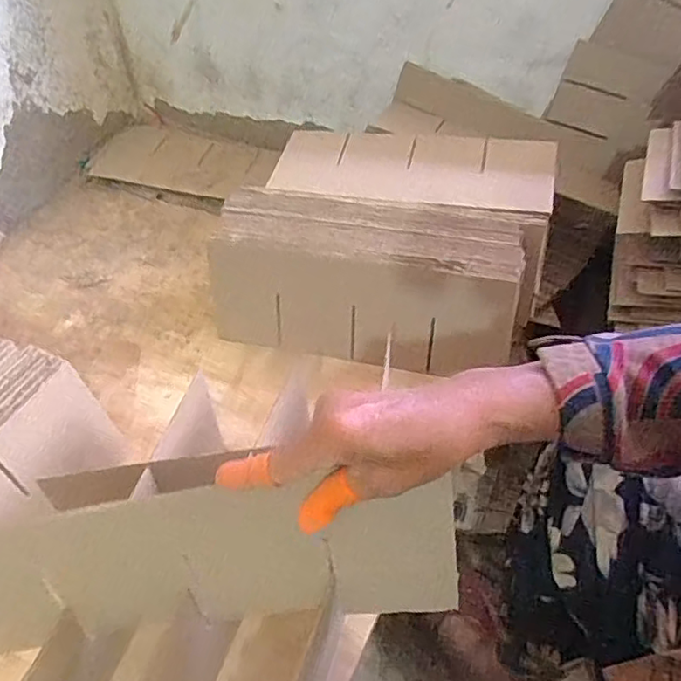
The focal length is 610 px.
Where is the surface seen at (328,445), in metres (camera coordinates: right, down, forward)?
(-0.006, 0.056, 0.320)

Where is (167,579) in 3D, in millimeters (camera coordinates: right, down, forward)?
(-116, 159, 404)

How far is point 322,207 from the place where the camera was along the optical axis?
718 mm

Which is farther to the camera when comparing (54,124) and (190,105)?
(190,105)

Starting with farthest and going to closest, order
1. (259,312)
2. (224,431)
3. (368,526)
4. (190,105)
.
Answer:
1. (190,105)
2. (259,312)
3. (224,431)
4. (368,526)

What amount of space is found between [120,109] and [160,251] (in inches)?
13.70

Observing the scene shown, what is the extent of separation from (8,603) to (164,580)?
0.10 m

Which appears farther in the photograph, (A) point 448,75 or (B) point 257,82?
(B) point 257,82

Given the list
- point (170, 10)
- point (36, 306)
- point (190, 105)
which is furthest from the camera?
point (190, 105)

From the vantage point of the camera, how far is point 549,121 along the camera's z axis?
84.8 cm

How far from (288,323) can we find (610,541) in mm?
412

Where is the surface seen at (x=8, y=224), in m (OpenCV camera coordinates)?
(-0.502, -0.175, 0.916)

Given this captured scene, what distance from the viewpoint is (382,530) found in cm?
39.7

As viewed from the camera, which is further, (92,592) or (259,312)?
(259,312)

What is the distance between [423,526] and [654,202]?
0.43 m

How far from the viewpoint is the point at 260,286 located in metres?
0.70

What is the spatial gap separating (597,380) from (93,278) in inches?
28.13

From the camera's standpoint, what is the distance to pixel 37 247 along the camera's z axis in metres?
0.91

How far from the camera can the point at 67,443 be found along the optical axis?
1.839 ft

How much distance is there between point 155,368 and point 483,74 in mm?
608

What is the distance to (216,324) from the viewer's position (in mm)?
756

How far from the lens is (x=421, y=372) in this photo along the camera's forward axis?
2.263ft

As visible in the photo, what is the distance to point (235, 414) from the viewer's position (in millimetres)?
671
